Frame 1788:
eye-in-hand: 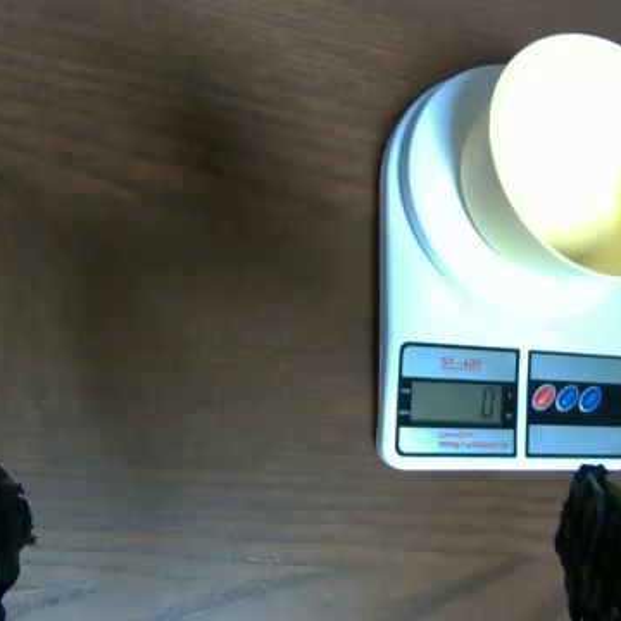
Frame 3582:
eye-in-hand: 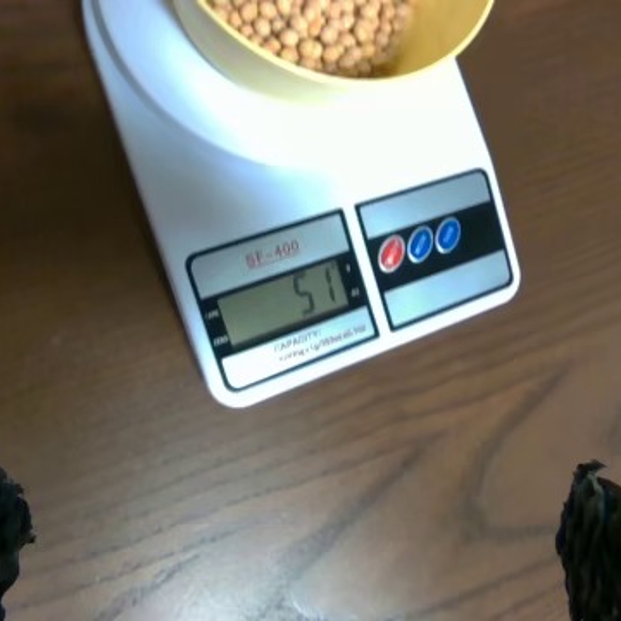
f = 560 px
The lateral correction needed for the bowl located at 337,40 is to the right.
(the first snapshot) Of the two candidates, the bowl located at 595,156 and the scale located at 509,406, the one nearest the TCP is the scale.
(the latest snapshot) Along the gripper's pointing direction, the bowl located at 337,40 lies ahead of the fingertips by 0.155 metres.
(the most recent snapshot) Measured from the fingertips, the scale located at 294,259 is 0.137 metres away.
